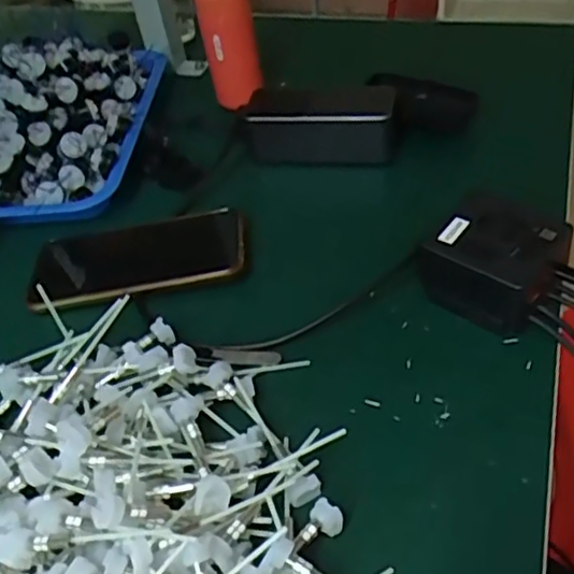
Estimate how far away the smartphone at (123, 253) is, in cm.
49.8
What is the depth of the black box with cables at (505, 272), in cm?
43.7
